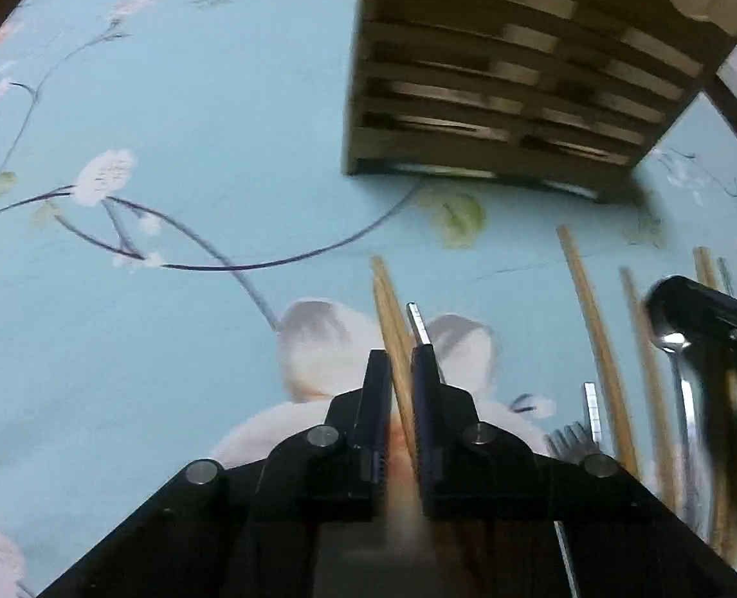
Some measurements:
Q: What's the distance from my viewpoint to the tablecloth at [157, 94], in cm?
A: approx. 16.8cm
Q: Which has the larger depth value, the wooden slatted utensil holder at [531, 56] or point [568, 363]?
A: point [568, 363]
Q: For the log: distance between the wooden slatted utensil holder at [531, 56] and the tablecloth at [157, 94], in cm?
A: approx. 18.0cm
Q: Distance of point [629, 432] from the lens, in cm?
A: approx. 13.0cm
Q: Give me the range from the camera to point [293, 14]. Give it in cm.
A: approx. 21.2cm
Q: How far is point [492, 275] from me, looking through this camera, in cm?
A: approx. 15.1cm
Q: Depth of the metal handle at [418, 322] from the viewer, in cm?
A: approx. 13.9cm
